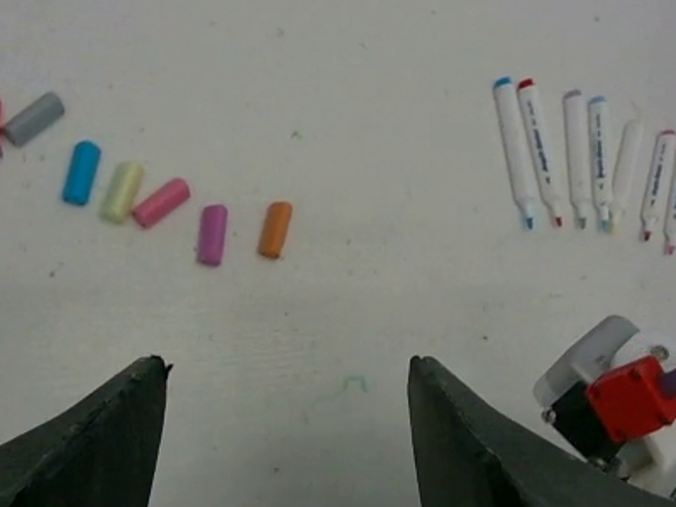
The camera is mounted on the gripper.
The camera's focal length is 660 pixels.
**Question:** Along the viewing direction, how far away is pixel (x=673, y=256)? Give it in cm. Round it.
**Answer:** 52 cm

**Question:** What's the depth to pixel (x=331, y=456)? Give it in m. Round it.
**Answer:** 0.35 m

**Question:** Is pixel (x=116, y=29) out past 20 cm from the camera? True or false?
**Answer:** true

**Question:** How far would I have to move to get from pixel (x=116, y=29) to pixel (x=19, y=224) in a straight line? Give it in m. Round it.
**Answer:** 0.12 m

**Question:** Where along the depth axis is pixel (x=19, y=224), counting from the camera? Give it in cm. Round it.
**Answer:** 31 cm

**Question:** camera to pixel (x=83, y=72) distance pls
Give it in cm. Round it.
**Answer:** 34 cm

